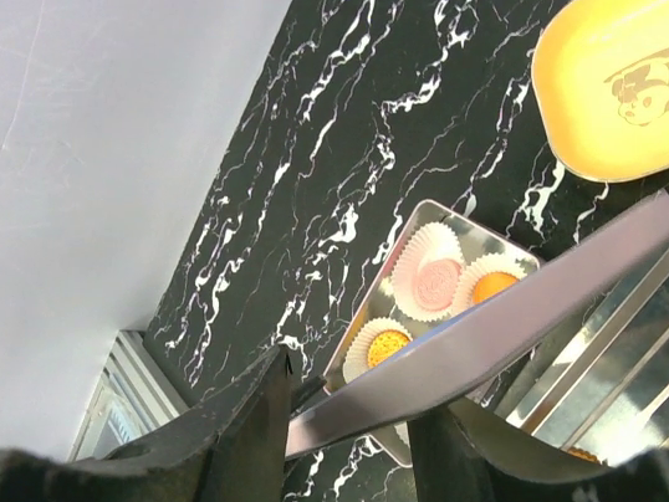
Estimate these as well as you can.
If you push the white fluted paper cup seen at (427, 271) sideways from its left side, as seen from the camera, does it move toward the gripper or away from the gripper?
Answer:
away from the gripper
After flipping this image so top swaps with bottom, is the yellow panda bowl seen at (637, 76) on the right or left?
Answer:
right
